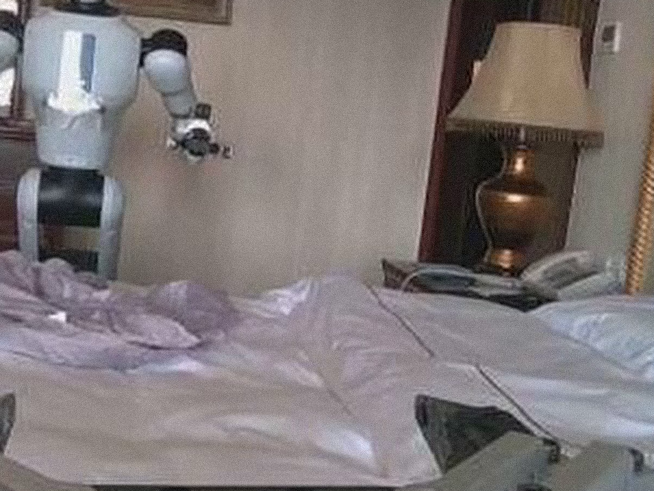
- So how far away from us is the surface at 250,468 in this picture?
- approximately 0.84 m
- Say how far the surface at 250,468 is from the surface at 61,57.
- approximately 1.39 m
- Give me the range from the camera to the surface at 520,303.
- approximately 2.17 m
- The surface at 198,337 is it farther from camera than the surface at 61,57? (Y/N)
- N
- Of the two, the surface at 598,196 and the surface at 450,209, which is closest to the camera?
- the surface at 598,196
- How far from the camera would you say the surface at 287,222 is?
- approximately 3.79 m
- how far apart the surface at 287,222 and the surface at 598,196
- approximately 1.50 m
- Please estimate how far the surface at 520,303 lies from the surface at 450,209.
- approximately 1.68 m
